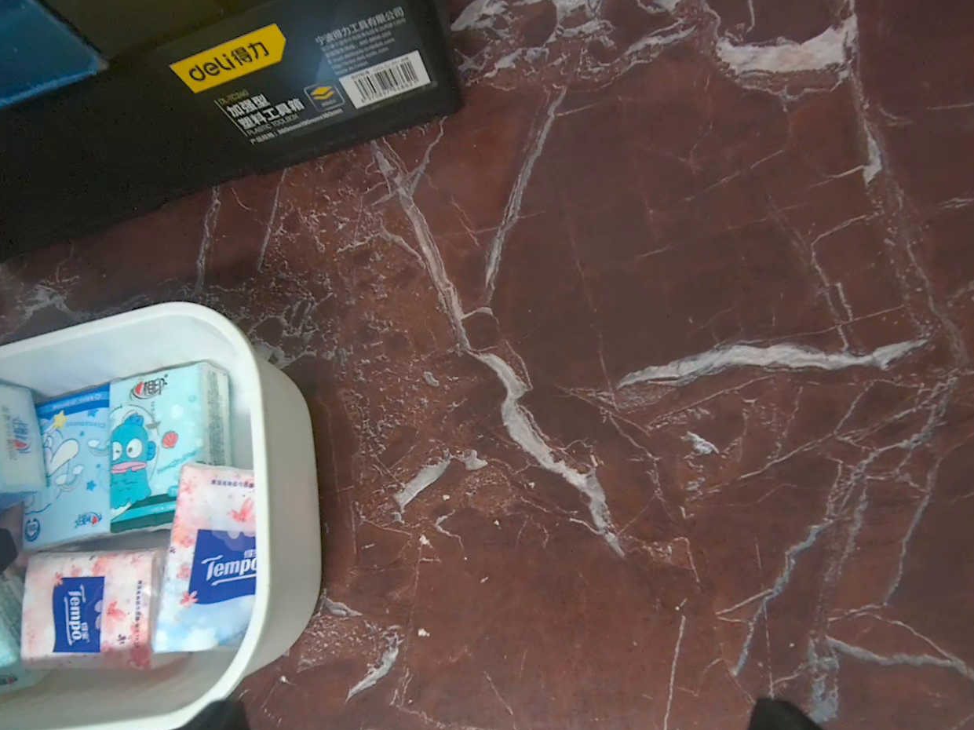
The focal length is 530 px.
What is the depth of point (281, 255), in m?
0.31
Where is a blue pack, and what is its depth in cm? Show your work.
Position in the image: (66, 512)
Edge pixels: (66, 396), (66, 542)
Apparent size = 542 - 396 = 146 px
Physical size ≈ 7.2 cm
Distance = focal length × physical size / apparent size = 530 × 7.2 / 146 = 26.1 cm
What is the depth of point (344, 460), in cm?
27.7
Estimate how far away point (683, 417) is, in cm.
24.6
